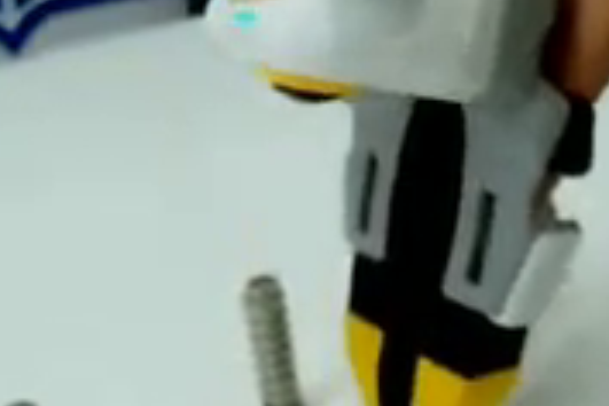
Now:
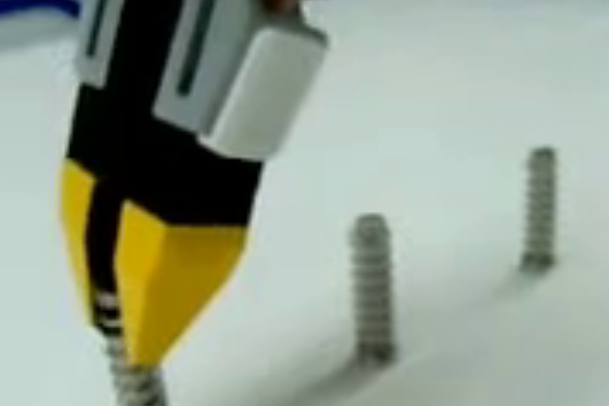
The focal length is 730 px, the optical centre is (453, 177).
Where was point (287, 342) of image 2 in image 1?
out of view
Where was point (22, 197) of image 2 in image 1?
out of view
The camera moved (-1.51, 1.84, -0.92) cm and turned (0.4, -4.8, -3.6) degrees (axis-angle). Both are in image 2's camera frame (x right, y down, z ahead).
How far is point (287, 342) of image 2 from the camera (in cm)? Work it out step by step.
Same point in image 1: out of view, so can't triangulate
Depth ≈ 27.8 cm
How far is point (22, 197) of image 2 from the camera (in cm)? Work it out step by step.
Same point in image 1: out of view, so can't triangulate
Depth ≈ 40.8 cm
